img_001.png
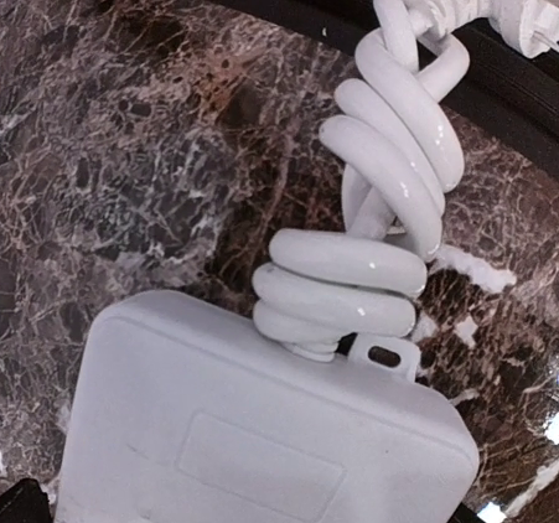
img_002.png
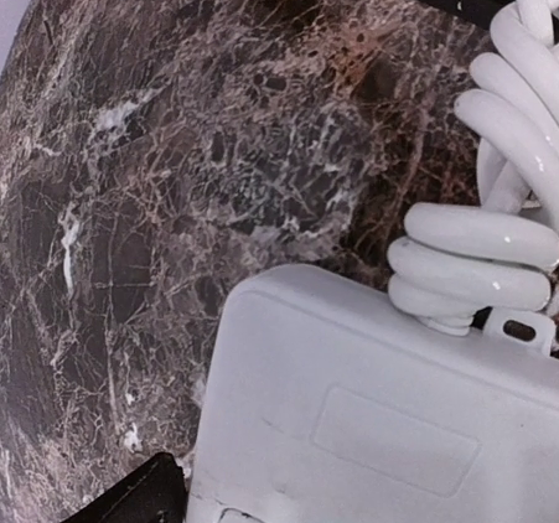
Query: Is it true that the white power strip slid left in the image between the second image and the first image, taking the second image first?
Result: yes
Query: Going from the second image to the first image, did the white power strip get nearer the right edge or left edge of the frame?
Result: left edge
